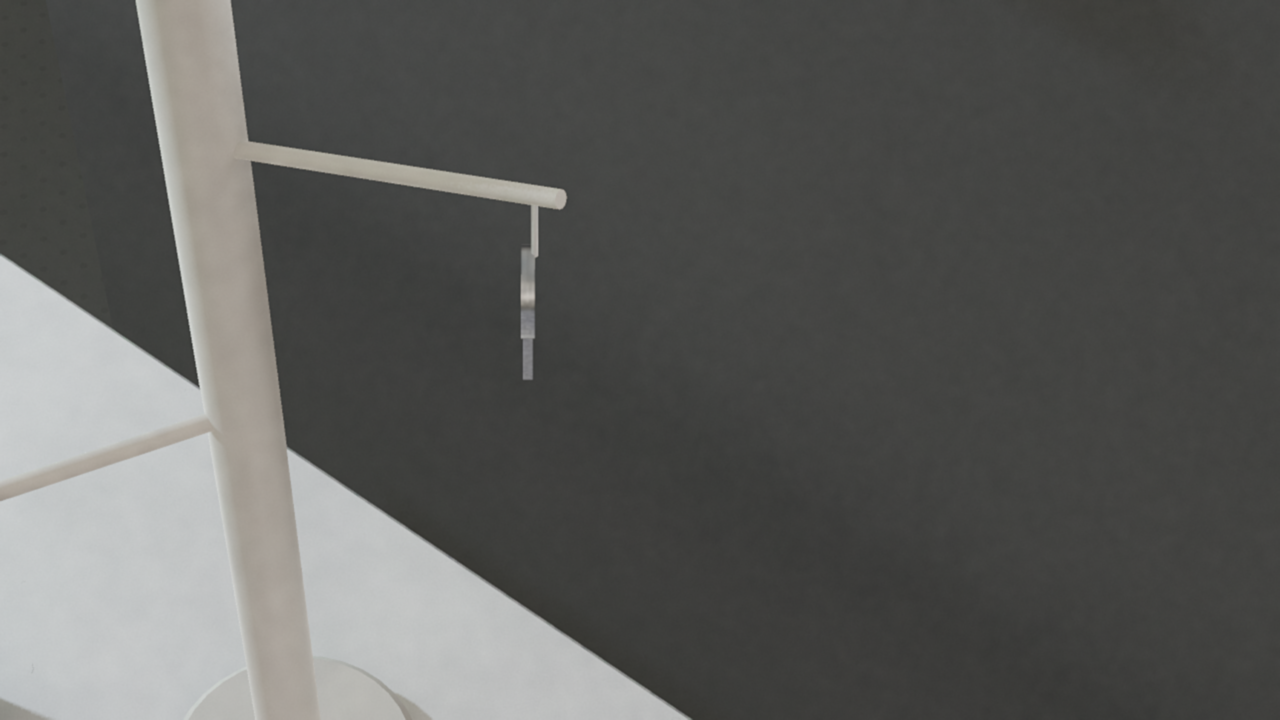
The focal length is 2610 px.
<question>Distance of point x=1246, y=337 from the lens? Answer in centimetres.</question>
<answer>91.8 cm.</answer>
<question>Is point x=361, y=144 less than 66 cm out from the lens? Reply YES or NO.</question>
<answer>NO.</answer>
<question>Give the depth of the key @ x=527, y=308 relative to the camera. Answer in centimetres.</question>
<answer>72.5 cm.</answer>
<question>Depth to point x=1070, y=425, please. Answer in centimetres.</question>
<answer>101.4 cm.</answer>
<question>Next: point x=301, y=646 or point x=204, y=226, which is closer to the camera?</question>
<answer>Point x=204, y=226.</answer>
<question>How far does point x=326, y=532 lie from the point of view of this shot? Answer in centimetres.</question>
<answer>116.1 cm.</answer>
